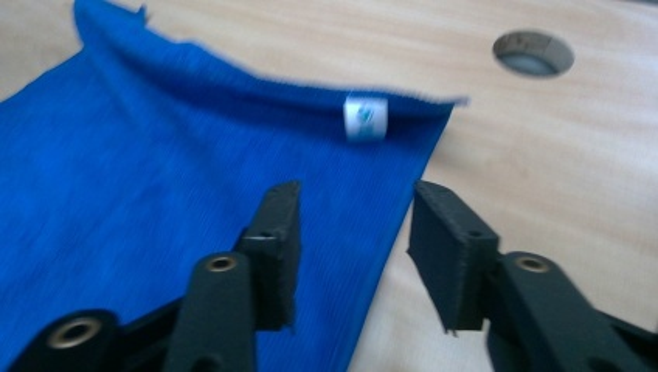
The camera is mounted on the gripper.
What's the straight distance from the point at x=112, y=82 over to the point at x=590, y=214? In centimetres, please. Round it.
Approximately 30 cm.

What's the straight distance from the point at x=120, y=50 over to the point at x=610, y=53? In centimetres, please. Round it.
Approximately 33 cm.

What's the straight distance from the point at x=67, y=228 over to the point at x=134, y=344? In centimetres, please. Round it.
Approximately 16 cm.

